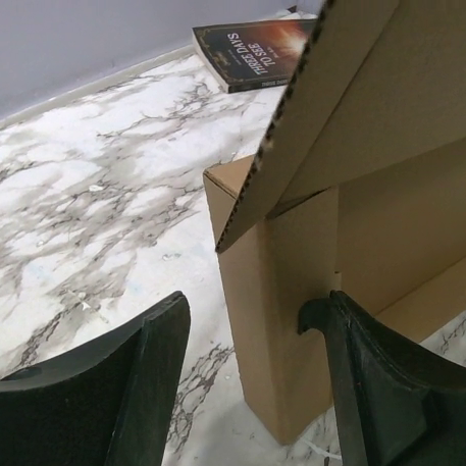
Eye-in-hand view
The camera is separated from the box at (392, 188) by 7 inches.
